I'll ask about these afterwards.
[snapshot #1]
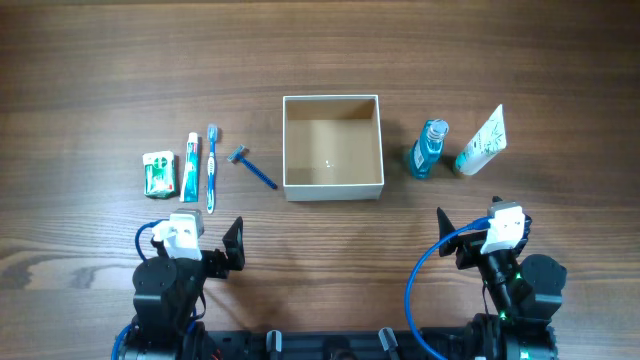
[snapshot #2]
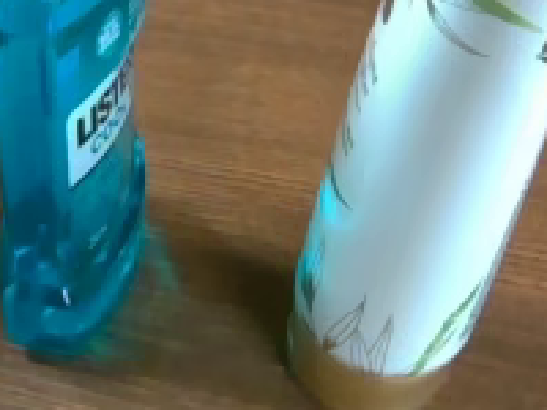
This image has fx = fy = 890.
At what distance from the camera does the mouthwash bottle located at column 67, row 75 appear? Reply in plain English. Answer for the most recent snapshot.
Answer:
Roughly 7.5 inches from the viewpoint.
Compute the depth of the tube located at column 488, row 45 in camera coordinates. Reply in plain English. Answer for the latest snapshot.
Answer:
Its depth is about 6.9 inches.
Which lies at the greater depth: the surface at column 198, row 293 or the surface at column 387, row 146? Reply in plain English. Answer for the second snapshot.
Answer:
The surface at column 198, row 293 is farther.
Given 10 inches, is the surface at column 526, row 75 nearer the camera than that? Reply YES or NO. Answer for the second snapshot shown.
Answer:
YES.
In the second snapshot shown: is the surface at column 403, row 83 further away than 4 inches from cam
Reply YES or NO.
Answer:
YES.
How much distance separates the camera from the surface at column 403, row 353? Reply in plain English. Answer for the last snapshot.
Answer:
I'd say 9.5 inches.
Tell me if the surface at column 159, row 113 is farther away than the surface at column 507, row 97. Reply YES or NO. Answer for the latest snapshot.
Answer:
YES.
